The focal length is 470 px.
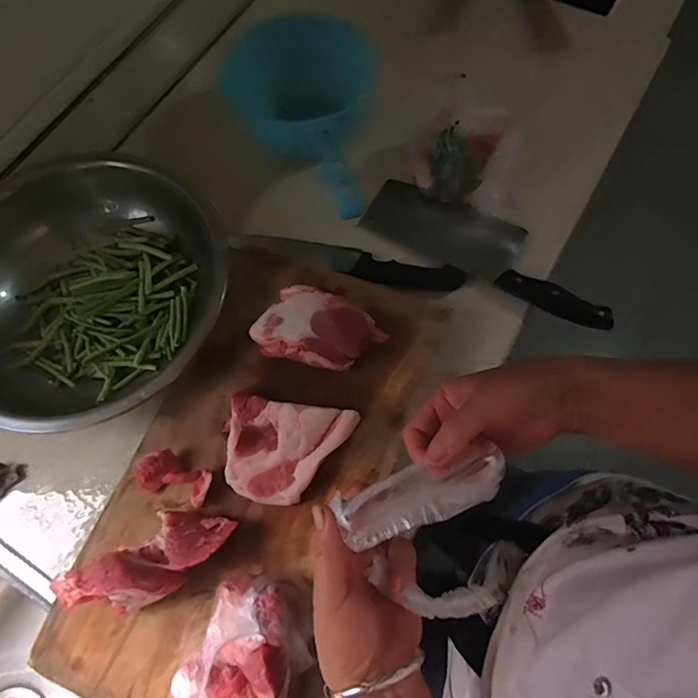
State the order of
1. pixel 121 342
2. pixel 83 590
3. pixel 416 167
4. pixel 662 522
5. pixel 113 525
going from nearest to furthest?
pixel 662 522 → pixel 83 590 → pixel 113 525 → pixel 121 342 → pixel 416 167

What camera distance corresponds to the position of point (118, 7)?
1.987 ft

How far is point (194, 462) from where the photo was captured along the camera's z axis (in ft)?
1.471

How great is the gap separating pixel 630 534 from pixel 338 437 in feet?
0.775

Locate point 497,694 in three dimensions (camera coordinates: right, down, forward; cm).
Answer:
(9.5, 22.2, 30.1)

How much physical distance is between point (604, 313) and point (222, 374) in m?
0.409

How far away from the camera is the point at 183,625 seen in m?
0.407

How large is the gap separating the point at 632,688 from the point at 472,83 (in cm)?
68.1

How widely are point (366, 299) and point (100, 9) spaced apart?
51.1 cm

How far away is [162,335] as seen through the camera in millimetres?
526

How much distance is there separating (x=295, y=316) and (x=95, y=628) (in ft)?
1.069

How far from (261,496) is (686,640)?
1.036ft

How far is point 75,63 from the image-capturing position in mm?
605

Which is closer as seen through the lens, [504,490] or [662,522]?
[662,522]

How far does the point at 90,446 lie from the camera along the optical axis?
51.9 cm

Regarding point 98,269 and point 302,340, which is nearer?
point 302,340

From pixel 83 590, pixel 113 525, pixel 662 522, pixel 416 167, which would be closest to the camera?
pixel 662 522

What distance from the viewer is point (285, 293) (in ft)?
1.518

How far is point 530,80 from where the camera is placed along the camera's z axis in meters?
0.645

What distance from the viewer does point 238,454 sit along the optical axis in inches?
16.77

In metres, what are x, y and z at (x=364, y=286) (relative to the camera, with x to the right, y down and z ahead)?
(0.017, -0.068, 0.507)

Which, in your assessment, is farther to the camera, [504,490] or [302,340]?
[504,490]

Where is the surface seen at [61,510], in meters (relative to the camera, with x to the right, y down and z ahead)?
(-0.297, 0.167, 0.484)
